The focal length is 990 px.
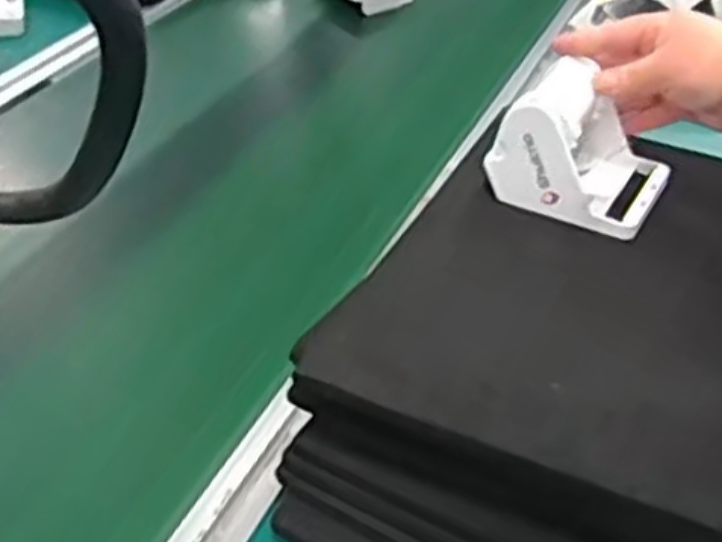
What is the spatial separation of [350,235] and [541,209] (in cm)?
38.2

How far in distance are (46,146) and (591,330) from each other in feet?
2.06

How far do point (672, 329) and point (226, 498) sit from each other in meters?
0.28

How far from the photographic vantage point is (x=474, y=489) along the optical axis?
51.6cm

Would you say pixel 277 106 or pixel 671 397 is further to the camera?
pixel 277 106

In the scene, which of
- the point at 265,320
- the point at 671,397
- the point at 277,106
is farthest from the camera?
the point at 277,106

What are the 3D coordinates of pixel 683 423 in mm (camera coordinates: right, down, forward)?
(162, 76, 495)

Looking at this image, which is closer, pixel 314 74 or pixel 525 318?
pixel 525 318

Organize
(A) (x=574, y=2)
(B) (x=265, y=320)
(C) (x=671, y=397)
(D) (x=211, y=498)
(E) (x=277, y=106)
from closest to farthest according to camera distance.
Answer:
(C) (x=671, y=397) < (D) (x=211, y=498) < (B) (x=265, y=320) < (E) (x=277, y=106) < (A) (x=574, y=2)

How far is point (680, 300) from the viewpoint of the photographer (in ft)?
1.91

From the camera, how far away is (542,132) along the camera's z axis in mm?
622

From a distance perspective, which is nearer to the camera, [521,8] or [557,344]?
[557,344]

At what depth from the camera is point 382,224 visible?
40.99 inches

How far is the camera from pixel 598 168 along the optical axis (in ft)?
2.26

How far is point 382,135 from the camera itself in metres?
1.11

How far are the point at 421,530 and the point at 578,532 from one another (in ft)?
0.27

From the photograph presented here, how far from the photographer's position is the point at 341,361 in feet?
1.71

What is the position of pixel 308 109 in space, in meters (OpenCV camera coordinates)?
(-0.057, -0.173, 1.065)

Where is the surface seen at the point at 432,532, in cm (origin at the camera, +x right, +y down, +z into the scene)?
(3.8, 13.8, 52.1)

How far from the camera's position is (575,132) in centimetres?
62.4

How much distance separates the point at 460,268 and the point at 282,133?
47.8 cm

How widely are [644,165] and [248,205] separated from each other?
0.41 meters

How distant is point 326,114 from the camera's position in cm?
107.8
